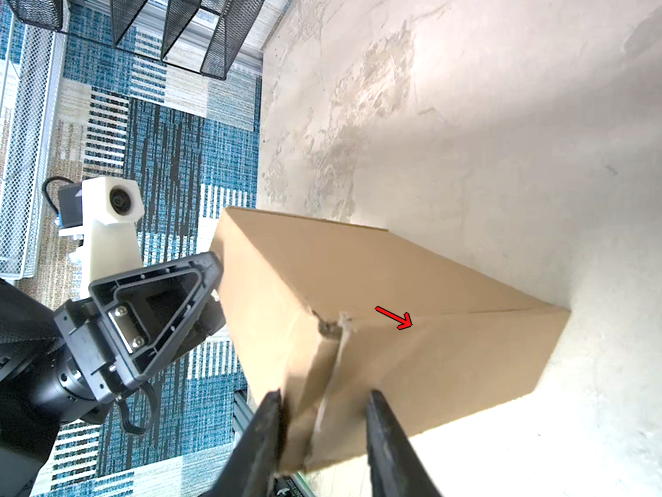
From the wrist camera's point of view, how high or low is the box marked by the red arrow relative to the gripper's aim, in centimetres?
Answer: Target offset 2.2 cm up.
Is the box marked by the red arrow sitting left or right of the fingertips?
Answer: Right, I think.
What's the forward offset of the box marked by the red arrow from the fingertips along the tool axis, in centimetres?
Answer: 1.3 cm forward.
